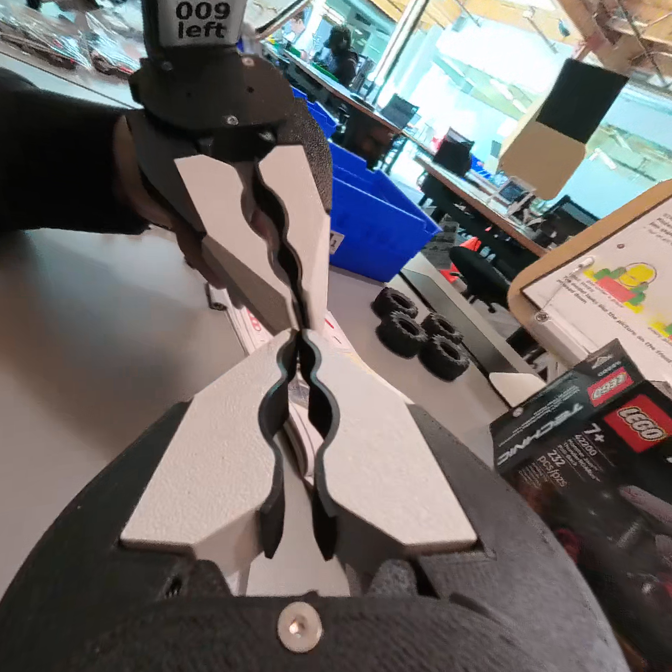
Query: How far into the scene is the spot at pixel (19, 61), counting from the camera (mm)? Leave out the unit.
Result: 493
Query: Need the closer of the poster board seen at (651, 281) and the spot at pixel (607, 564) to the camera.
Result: spot at pixel (607, 564)
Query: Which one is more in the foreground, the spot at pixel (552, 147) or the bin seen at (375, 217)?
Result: bin seen at (375, 217)
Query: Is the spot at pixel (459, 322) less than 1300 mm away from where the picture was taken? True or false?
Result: true
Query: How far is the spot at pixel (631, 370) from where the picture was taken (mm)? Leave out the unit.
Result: 304
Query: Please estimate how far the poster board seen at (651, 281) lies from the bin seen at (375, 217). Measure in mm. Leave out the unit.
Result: 296
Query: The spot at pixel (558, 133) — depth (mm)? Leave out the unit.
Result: 1792
